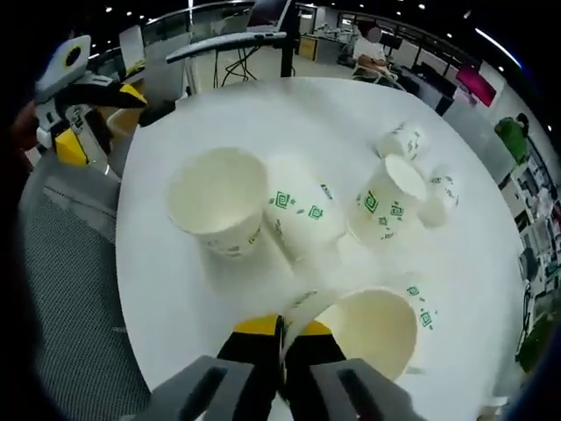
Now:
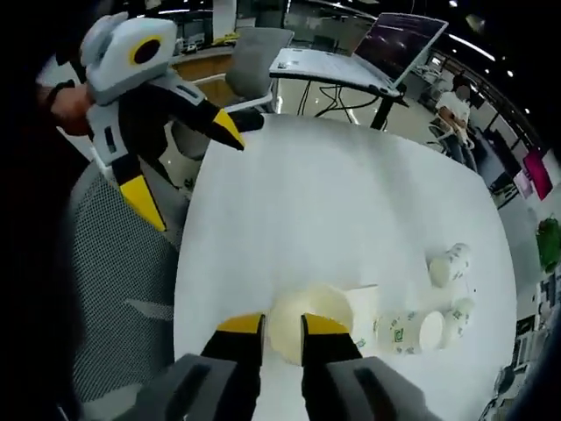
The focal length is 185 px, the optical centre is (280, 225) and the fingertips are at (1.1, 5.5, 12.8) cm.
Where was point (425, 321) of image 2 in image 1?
[387, 162]
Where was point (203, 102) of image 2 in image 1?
[112, 83]
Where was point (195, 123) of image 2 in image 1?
[108, 101]
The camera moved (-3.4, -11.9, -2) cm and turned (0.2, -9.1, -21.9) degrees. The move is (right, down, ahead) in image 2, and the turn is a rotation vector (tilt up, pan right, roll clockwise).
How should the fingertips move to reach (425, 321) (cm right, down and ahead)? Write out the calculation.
Same point in image 1: (387, 162)
Lens distortion: too large to triangulate
Depth by eye ≈ 13.9 cm
Right of the camera ≈ 16.3 cm
Down from the camera ≈ 10.8 cm
Offset = (right, down, depth) - fingertips = (16.3, 10.8, 13.9) - (1.1, 5.5, 12.8) = (15.2, 5.3, 1.1) cm
Between the fingers? no
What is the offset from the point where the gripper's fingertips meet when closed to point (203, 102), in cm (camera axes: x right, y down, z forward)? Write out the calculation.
Same point in image 1: (112, 83)
Lens distortion: too large to triangulate
Depth by eye ≈ 14.4 cm
Right of the camera ≈ -7.8 cm
Down from the camera ≈ -12.4 cm
Offset = (right, down, depth) - fingertips = (-7.8, -12.4, 14.4) - (1.1, 5.5, 12.8) = (-8.9, -17.9, 1.6) cm
Between the fingers? no
